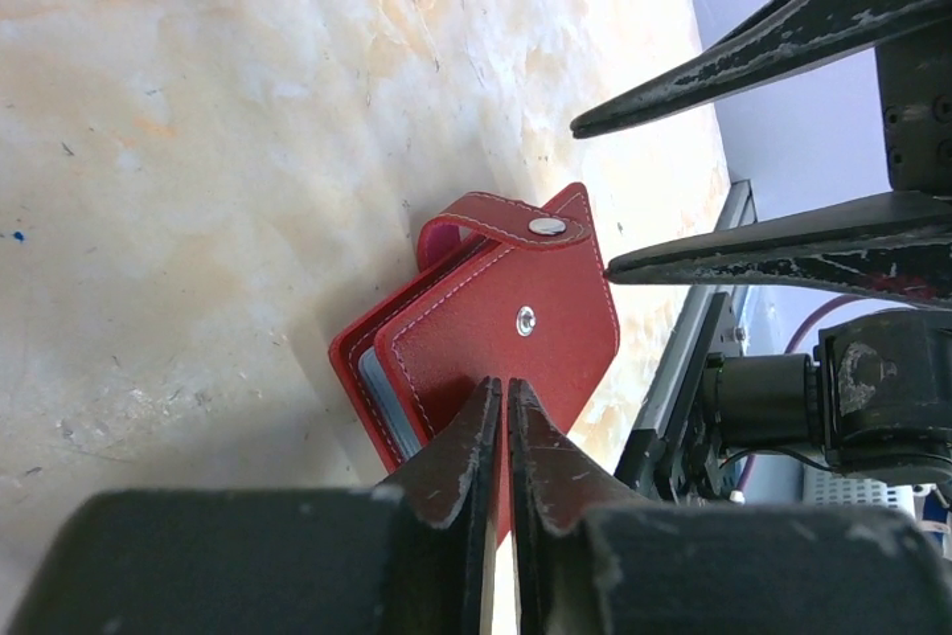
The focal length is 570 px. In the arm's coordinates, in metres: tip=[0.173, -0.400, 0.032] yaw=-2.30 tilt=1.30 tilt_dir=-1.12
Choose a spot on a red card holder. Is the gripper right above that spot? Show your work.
Red card holder: pixel (501, 314)
Where the gripper would land: (431, 396)
Gap right in the image: about 0.000 m
Gap up in the image: about 0.021 m
Image right, in the arm's axes = (cos(yaw), sin(yaw)) = (cos(-2.30), sin(-2.30)) = (-0.666, -0.746)
Image up, in the arm's axes = (-sin(yaw), cos(yaw)) = (0.746, -0.666)
Move = gap right * image right + gap up * image up = 0.000 * (-0.666, -0.746) + 0.021 * (0.746, -0.666) = (0.016, -0.014) m
Goal = tip + move = (0.173, -0.400) + (0.016, -0.014) = (0.189, -0.414) m
Distance to move = sqrt(0.016^2 + (-0.014)^2) = 0.021 m
Lined up (within 0.02 m)? 0.021 >= 0.02, so no
